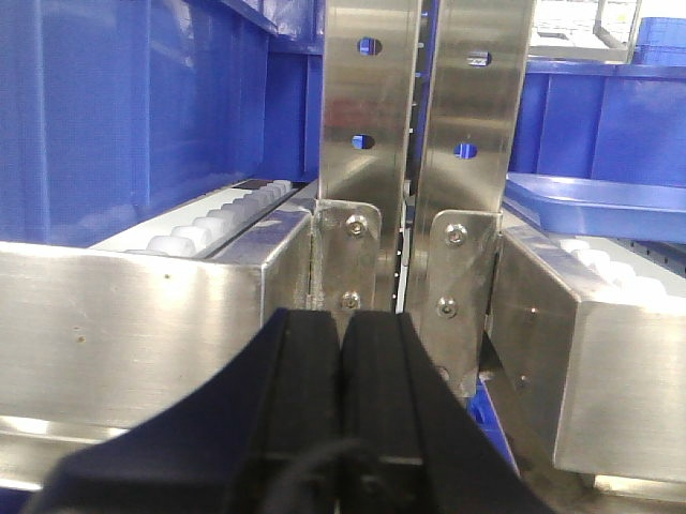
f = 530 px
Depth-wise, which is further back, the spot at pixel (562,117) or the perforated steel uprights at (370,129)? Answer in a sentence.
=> In terms of distance to the camera, between the spot at pixel (562,117) and the perforated steel uprights at (370,129) the larger belongs to the spot at pixel (562,117).
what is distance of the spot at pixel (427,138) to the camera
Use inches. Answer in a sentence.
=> Looking through the camera, the spot at pixel (427,138) is about 11.4in away.
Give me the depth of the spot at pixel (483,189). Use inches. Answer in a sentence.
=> In camera coordinates, the spot at pixel (483,189) has a depth of 11.7in.
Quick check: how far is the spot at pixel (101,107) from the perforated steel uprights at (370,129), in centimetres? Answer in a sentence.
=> Measured point to point, the spot at pixel (101,107) and the perforated steel uprights at (370,129) are 14.3cm apart.
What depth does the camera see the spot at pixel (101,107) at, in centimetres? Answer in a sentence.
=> Looking through the camera, the spot at pixel (101,107) is about 27.8cm away.
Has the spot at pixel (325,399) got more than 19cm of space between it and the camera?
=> No
